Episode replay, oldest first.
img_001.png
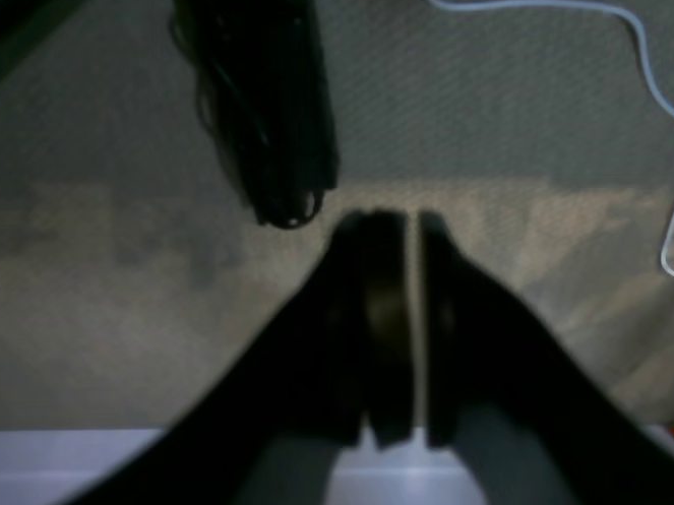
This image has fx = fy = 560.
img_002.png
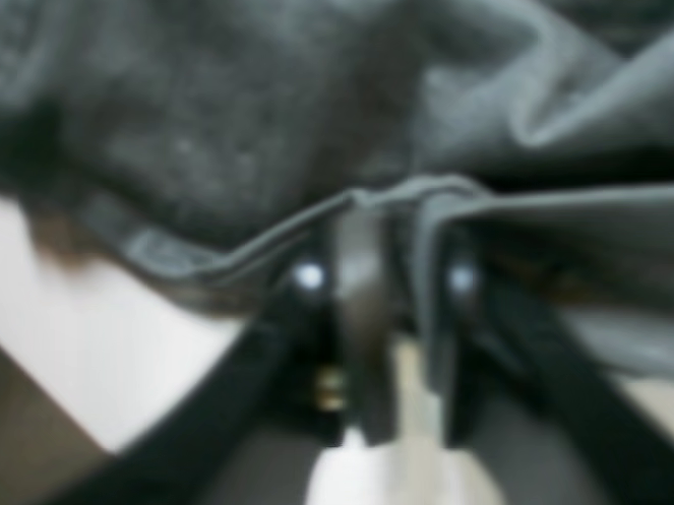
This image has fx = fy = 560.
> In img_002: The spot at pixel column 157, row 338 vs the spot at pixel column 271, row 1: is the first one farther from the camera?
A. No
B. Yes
B
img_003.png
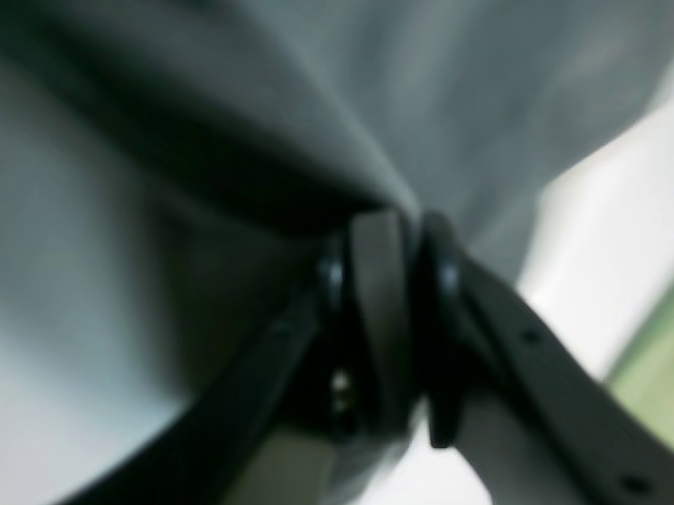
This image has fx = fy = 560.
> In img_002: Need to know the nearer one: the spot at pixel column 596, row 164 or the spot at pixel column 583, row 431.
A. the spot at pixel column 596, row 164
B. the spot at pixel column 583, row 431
B
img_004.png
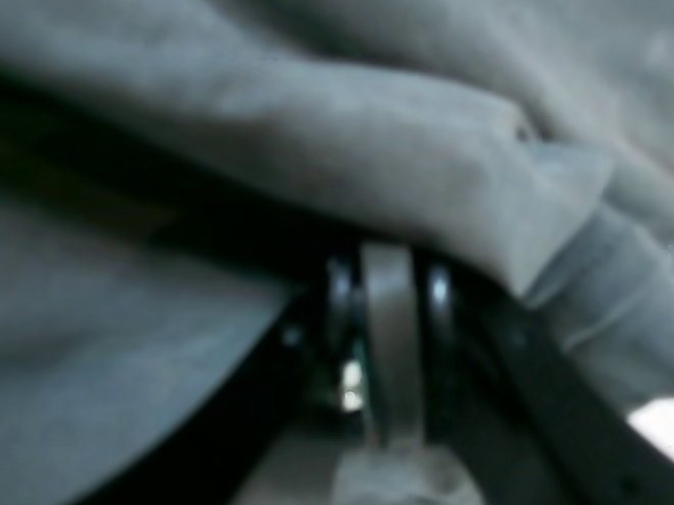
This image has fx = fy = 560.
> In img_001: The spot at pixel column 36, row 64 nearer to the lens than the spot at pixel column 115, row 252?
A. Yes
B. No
A
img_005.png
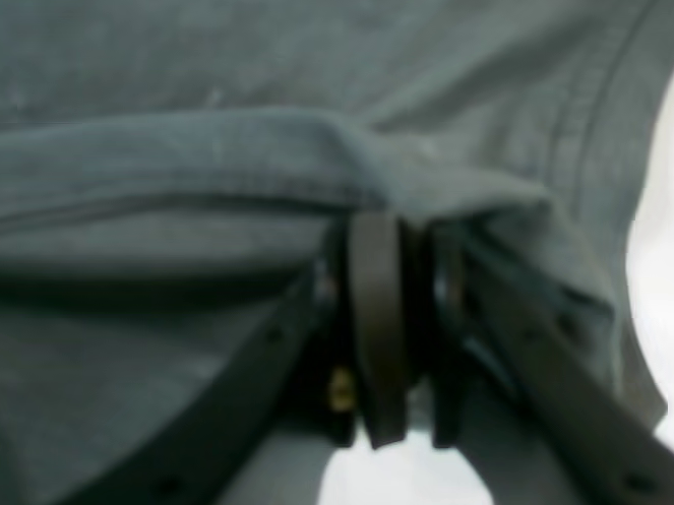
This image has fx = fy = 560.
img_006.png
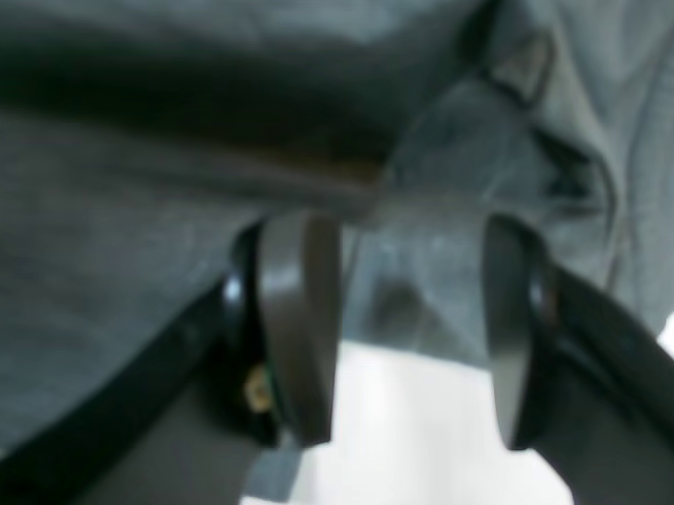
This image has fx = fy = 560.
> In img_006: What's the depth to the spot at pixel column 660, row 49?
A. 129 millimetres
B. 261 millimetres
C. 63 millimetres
A
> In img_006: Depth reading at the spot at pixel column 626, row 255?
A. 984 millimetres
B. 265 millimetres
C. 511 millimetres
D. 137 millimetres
D
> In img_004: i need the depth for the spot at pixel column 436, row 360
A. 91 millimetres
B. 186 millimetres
A
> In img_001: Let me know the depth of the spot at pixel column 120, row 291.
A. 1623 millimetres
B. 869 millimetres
B
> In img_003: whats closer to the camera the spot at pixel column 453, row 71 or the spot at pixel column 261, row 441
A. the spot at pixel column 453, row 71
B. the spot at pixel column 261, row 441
B
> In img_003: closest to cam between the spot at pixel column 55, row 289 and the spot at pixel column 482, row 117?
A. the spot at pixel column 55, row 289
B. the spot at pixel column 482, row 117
A
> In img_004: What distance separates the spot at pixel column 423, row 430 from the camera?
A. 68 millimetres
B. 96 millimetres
B
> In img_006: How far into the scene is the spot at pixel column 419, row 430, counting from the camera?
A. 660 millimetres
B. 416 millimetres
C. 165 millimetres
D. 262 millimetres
C
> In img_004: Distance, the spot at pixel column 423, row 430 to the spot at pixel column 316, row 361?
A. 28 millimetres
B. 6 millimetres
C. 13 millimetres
A
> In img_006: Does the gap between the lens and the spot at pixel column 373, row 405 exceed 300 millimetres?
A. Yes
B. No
B
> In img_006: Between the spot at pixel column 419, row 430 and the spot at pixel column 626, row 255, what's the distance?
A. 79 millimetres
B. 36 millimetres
A
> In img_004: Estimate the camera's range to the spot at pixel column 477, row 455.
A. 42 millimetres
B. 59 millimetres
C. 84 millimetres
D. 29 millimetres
C
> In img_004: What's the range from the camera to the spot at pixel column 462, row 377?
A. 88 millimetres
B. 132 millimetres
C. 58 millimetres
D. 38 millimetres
A
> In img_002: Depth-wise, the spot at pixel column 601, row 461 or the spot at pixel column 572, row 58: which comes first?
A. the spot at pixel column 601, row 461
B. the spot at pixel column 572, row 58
A
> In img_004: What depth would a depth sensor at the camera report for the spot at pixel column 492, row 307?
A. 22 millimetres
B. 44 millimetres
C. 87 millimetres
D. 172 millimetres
C
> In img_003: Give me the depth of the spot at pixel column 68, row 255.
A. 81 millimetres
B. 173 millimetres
B
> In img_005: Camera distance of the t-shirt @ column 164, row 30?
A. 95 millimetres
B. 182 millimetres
B
